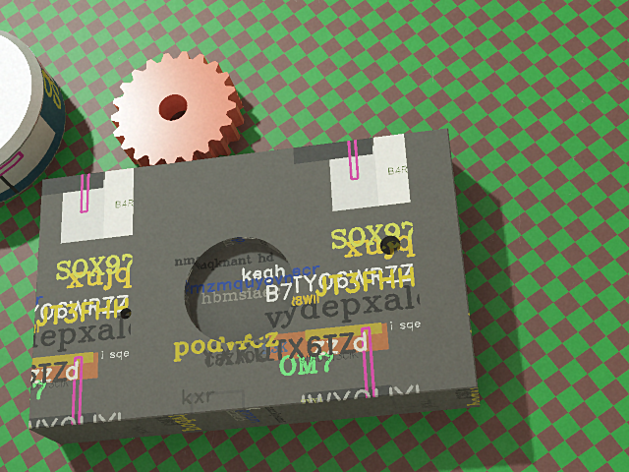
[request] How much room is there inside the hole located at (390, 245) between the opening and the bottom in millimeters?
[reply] 6
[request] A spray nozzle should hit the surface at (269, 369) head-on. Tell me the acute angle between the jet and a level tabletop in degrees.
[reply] 90
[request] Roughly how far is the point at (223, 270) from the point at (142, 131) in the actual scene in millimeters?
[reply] 88
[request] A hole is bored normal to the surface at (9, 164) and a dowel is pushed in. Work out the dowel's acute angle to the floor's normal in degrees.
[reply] 89
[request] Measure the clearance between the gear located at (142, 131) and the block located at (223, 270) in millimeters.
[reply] 8
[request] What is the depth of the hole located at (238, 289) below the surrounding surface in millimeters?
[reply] 7
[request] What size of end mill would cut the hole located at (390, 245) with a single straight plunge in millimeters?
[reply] 8
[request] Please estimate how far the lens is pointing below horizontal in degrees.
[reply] 66
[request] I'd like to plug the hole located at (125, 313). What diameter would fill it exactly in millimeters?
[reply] 5
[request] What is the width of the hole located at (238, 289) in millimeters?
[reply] 47
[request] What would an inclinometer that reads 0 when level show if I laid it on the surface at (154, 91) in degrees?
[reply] 0
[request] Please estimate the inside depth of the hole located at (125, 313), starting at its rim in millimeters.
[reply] 5
